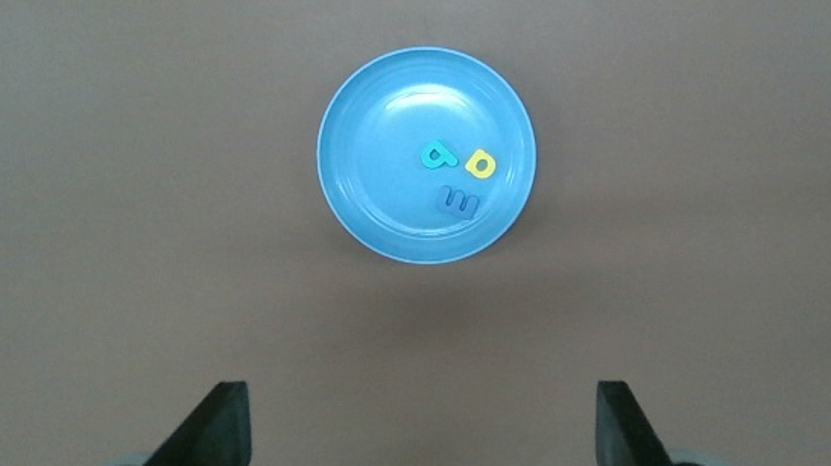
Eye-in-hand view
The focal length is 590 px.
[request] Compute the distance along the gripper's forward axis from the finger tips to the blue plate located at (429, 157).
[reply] Counting only the direction the gripper points, the blue plate located at (429, 157) is ahead of the jaw tips by 387 millimetres.
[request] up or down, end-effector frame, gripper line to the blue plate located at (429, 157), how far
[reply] The vertical component of the blue plate located at (429, 157)'s offset from the gripper axis, in the wrist image, is 42 millimetres up.
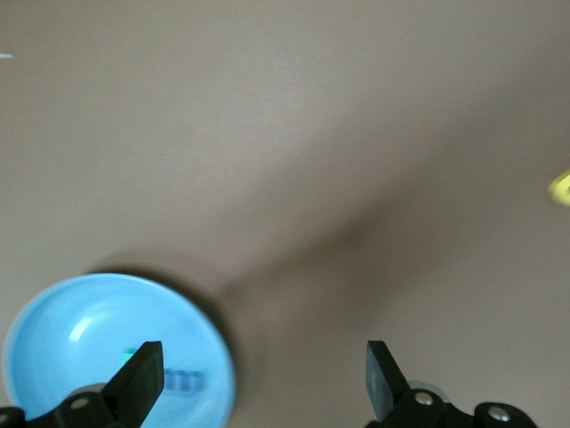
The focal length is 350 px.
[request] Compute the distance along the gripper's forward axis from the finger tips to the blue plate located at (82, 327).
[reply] Counting only the direction the gripper points, the blue plate is ahead of the jaw tips by 145 millimetres.
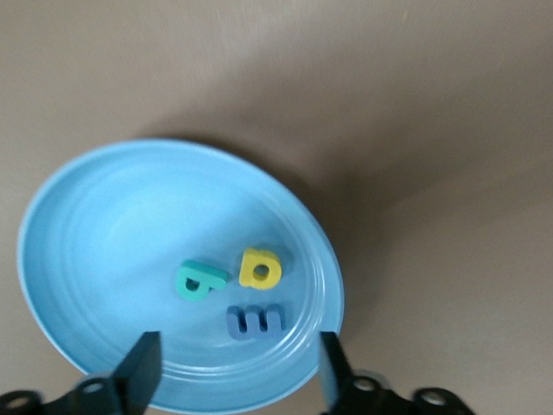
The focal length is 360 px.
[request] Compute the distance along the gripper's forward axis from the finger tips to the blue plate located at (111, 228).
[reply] Counting only the direction the gripper points, the blue plate is ahead of the jaw tips by 61 millimetres.
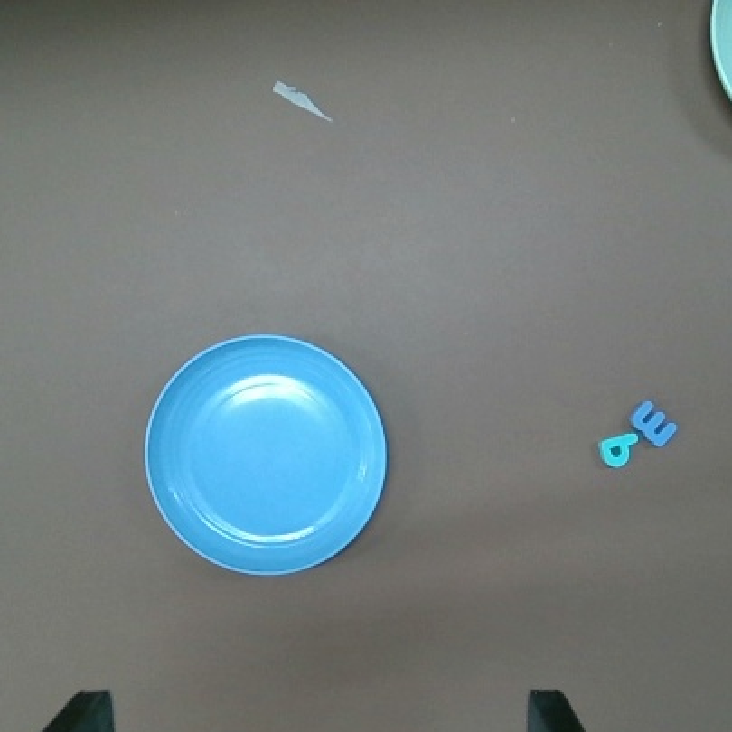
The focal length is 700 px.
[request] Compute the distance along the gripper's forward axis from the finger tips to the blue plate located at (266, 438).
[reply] Counting only the direction the gripper points, the blue plate located at (266, 438) is ahead of the jaw tips by 430 millimetres.
